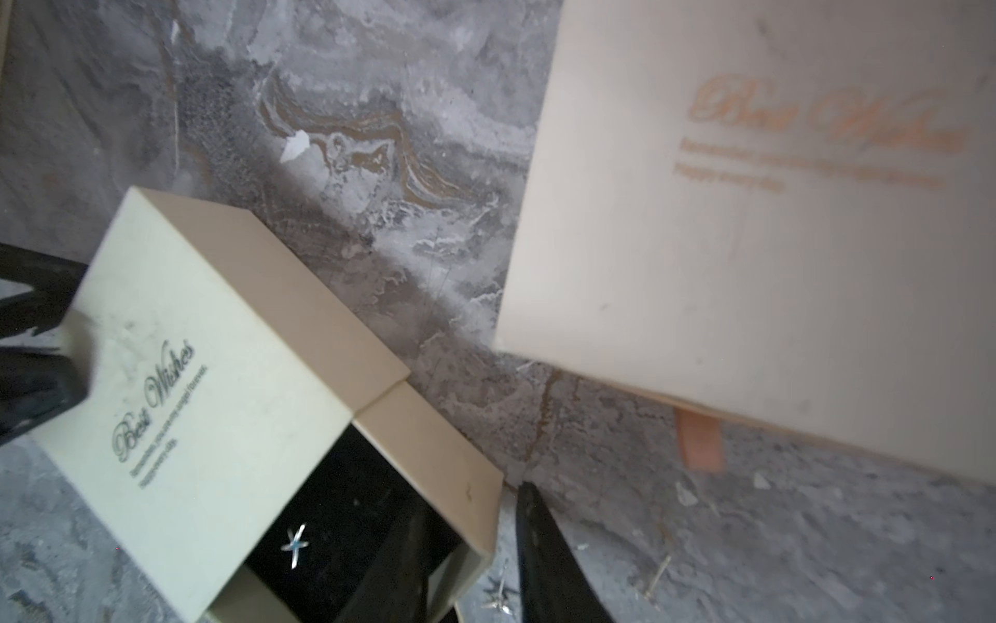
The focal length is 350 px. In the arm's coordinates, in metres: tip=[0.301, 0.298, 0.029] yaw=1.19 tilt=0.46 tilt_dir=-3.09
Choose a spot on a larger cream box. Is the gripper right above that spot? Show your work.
Larger cream box: pixel (754, 214)
Going straight down, the gripper lands at: (480, 506)
Offset right in the picture: about 0.053 m
Offset up in the picture: about 0.067 m
Picture right, in the arm's axes = (cos(yaw), sin(yaw)) = (cos(1.19), sin(1.19)) = (0.372, 0.928)
Picture up, in the arm's axes = (-sin(yaw), cos(yaw)) = (-0.928, 0.372)
Move = offset right * picture right + offset up * picture up = 0.053 * (0.372, 0.928) + 0.067 * (-0.928, 0.372) = (-0.042, 0.074) m
Target = tip + move = (0.301, 0.298) + (-0.042, 0.074) = (0.259, 0.372) m
Length of the move = sqrt((-0.042)^2 + 0.074^2) = 0.085 m
Lined up (within 0.02 m)? 0.085 >= 0.02, so no
